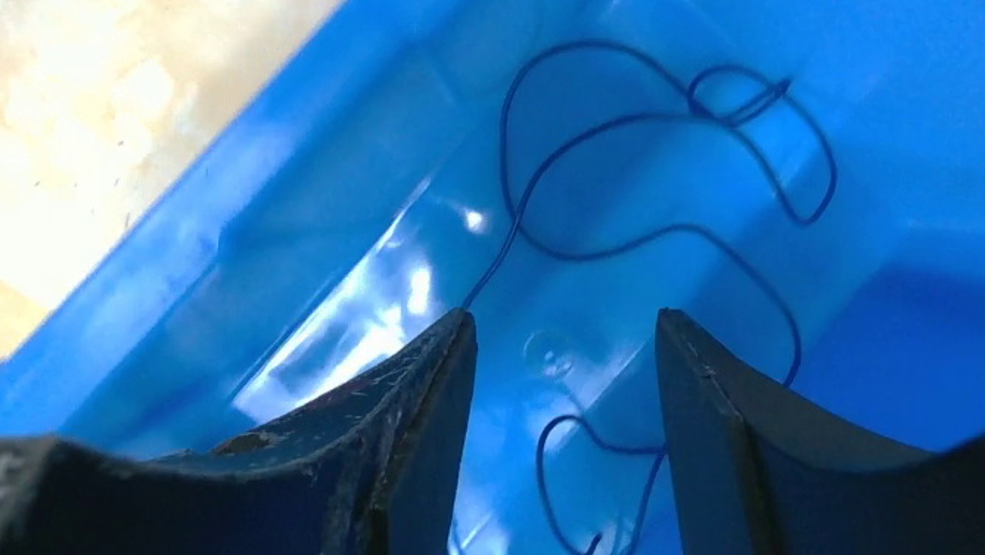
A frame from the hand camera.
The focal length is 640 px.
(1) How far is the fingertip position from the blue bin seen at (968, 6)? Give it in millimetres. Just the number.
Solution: 103
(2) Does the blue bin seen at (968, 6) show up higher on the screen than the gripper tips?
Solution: yes
